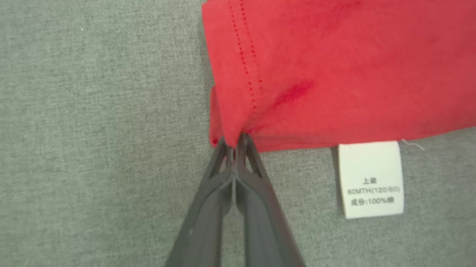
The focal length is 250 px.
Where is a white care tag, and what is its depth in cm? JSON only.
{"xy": [371, 159], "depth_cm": 10.8}
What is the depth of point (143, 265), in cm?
9.6
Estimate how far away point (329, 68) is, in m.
0.11
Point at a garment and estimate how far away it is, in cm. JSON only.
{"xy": [382, 37], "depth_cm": 12.1}
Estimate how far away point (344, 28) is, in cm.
12.0
